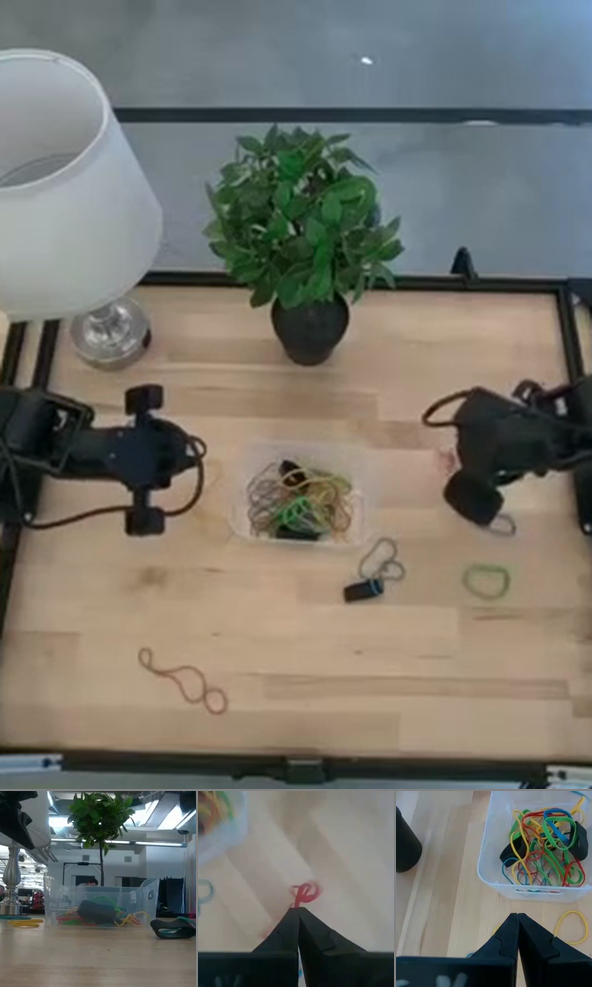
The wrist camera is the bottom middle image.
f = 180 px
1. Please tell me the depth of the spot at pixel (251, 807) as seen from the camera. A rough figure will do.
I'd say 28 cm.
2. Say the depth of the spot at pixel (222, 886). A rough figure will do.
Maybe 26 cm.
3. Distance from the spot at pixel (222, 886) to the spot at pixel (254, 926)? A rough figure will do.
My estimate is 8 cm.
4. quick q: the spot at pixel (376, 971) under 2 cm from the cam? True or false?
false
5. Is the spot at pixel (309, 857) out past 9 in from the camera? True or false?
true
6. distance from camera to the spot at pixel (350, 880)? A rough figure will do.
It's about 29 cm away.
